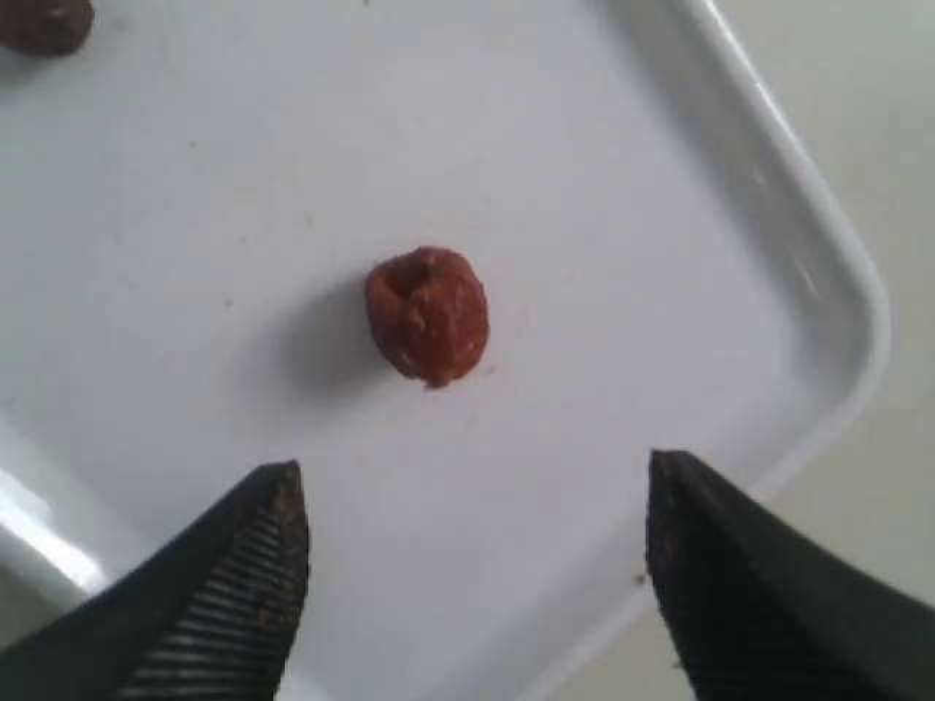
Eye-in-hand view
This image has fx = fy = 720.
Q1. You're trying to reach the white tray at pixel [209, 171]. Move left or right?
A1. Left.

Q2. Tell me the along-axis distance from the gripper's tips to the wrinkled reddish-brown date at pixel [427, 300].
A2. About 34 mm.

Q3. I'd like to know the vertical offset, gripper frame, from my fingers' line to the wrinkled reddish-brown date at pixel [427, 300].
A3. Up 25 mm.

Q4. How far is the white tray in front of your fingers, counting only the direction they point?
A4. About 51 mm.

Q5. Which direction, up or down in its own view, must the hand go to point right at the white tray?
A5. Up.

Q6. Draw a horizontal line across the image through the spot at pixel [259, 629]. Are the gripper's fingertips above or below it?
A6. Above.

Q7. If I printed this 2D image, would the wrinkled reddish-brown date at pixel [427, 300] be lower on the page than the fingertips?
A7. No.

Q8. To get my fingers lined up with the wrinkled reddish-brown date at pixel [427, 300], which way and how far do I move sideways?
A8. Left 9 mm.

